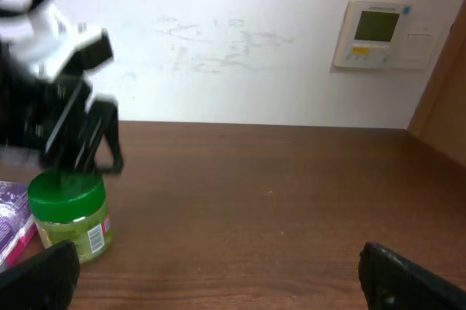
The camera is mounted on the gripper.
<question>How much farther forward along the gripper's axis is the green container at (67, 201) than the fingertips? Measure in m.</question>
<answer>0.131</answer>
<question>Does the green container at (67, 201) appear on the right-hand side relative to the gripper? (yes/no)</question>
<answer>No</answer>
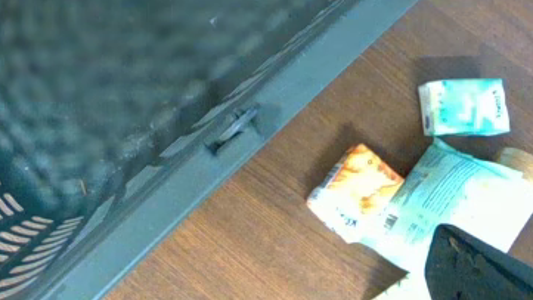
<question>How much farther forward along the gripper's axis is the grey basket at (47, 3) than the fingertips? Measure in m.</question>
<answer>0.334</answer>
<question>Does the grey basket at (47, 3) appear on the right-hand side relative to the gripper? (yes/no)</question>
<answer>No</answer>
